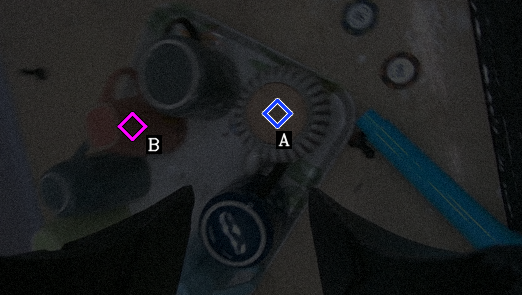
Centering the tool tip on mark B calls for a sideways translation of 5.4 inches to the left.
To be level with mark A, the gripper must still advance 4.4 inches.
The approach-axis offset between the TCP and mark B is 5.1 inches.
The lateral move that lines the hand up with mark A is 0.8 inches to the right.
